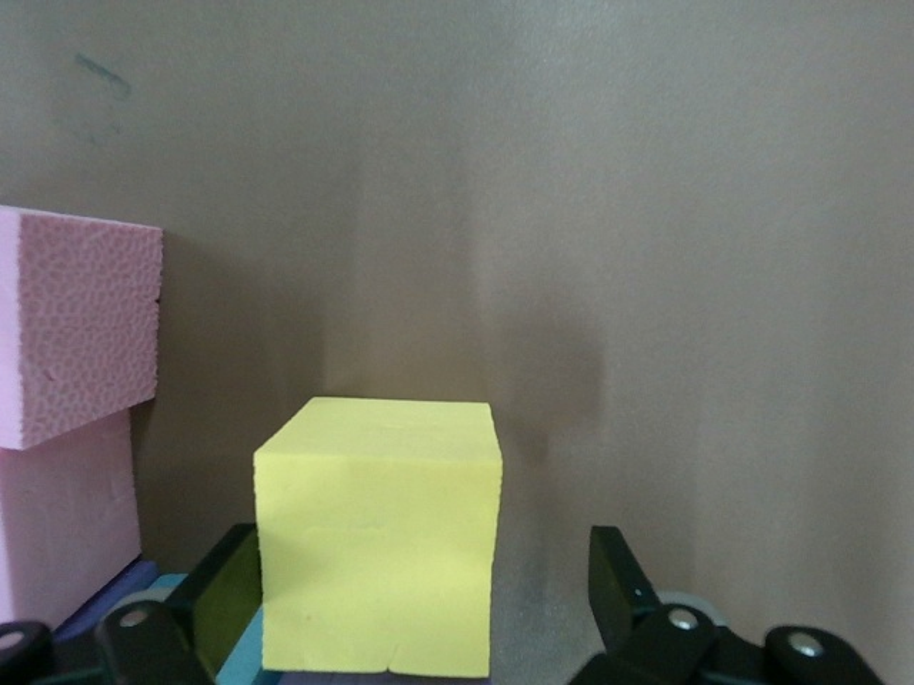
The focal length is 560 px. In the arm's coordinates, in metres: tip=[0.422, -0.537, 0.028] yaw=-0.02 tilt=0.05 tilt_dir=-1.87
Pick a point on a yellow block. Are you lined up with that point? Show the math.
Yellow block: at (379, 535)
Going straight down, the gripper lands at: (426, 557)
Gap right in the picture ≈ -0.010 m
Gap up in the picture ≈ 0.018 m
Picture right, in the arm's axes = (cos(yaw), sin(yaw)) = (cos(-0.02), sin(-0.02)) = (1.000, -0.020)
Picture up, in the arm's axes = (-sin(yaw), cos(yaw)) = (0.020, 1.000)
Move = gap right * picture right + gap up * picture up = -0.010 * (1.000, -0.020) + 0.018 * (0.020, 1.000) = (-0.010, 0.018) m
Goal = tip + move = (0.422, -0.537) + (-0.010, 0.018) = (0.412, -0.519) m
Length of the move = sqrt((-0.010)^2 + 0.018^2) = 0.021 m
Lined up (within 0.02 m)? 0.021 >= 0.02, so no
